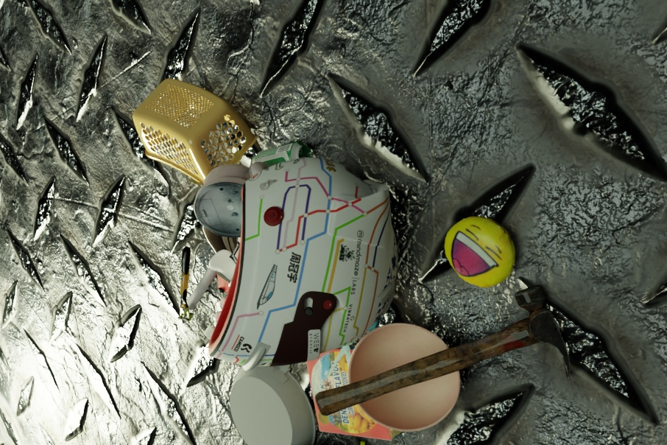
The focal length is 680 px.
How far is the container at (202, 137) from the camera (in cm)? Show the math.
Edge pixels: (150, 94), (238, 163)
True size across the view ≈ 19.0 cm
Apparent size = √((238 − 150)² + (163 − 94)²) = 112 px
Depth = focal length × true size / apparent size = 680 × 19.0 / 112 = 115.4 cm
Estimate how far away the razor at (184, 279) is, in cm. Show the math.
Edge pixels: (185, 247), (185, 320)
True size across the view ≈ 14.1 cm
Apparent size = 320 − 247 = 73 px
Depth = focal length × true size / apparent size = 680 × 14.1 / 73 = 131.3 cm
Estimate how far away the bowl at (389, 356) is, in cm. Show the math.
Edge pixels: (348, 377), (459, 377)
True size across the view ≈ 15.7 cm
Apparent size = 459 − 348 = 111 px
Depth = focal length × true size / apparent size = 680 × 15.7 / 111 = 96.2 cm
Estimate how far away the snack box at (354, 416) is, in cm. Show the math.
Edge pixels: (335, 349), (386, 440)
True size across the view ≈ 16.5 cm
Apparent size = √((386 − 335)² + (440 − 349)²) = 104 px
Depth = focal length × true size / apparent size = 680 × 16.5 / 104 = 107.9 cm
